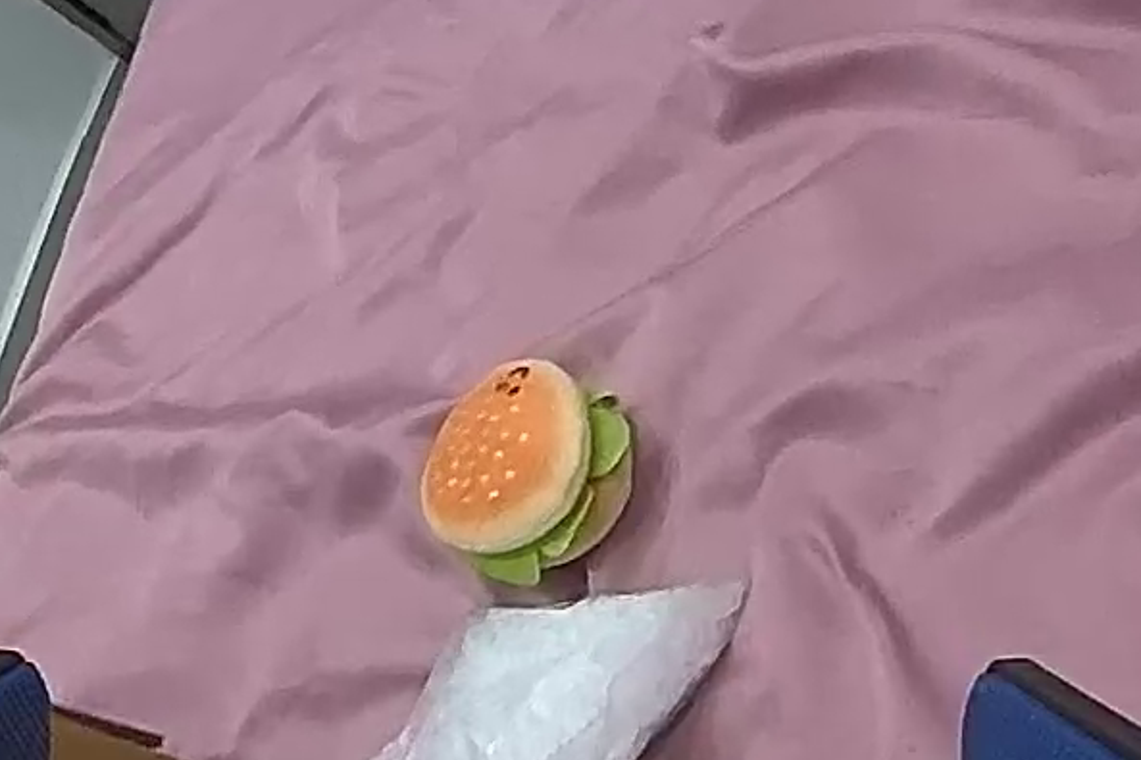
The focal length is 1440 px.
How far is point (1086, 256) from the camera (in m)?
0.27
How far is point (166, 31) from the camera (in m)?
0.66
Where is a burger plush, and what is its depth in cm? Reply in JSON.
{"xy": [532, 462], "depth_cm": 31.8}
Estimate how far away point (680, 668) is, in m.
0.28
